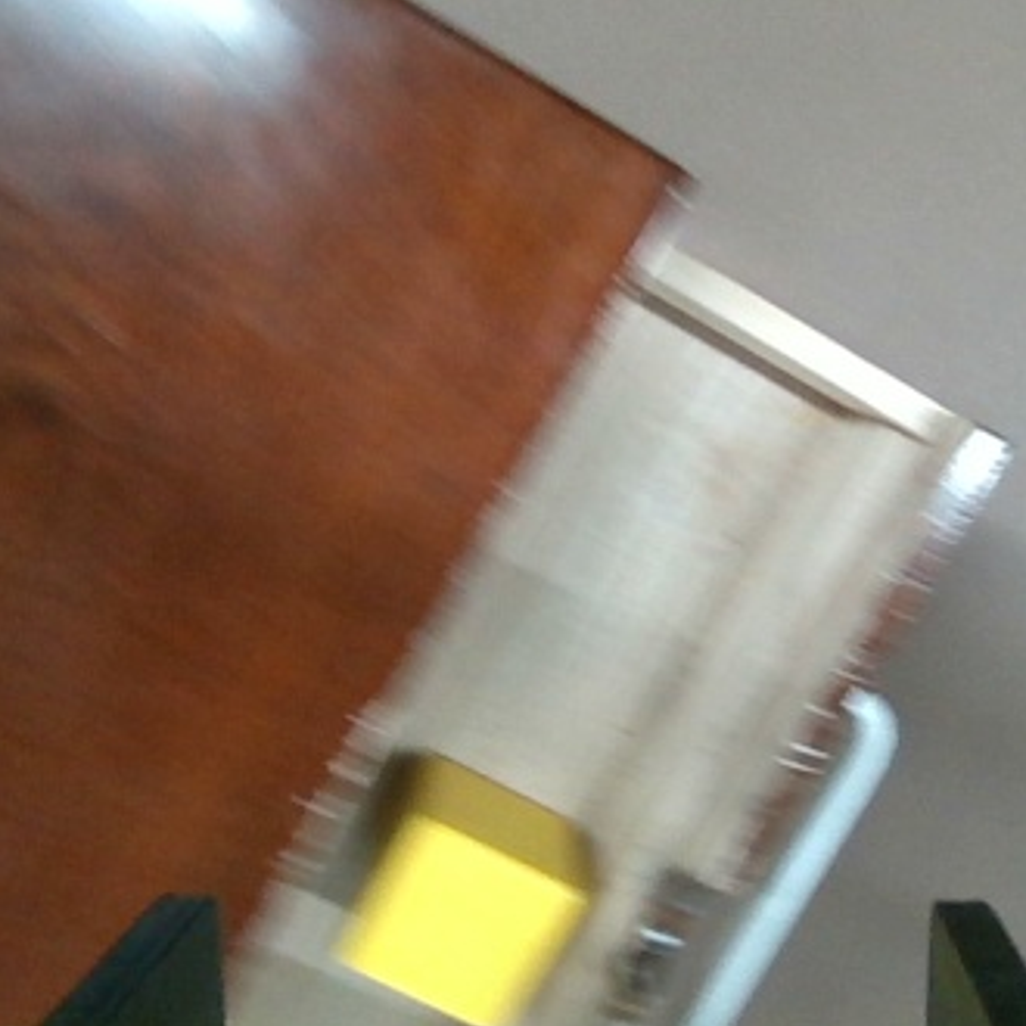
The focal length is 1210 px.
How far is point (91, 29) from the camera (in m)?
0.250
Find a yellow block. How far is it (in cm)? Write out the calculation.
Location: (471, 906)
Opposite edges: (384, 855), (564, 942)
Size in pixels = √((564 − 384)² + (942 − 855)²) = 200 px
Real size ≈ 5.6 cm
Depth = focal length × real size ÷ size in pixels = 1210 × 5.6 ÷ 200 = 33.9 cm
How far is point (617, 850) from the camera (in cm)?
37.1
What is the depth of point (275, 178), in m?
0.258
